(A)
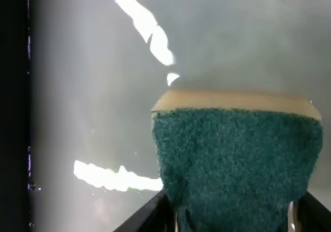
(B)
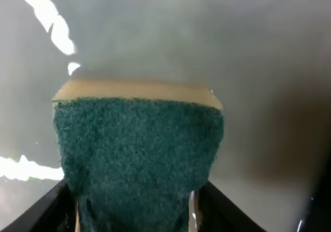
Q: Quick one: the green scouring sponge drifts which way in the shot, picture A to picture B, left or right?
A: left
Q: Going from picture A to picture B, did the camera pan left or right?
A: right
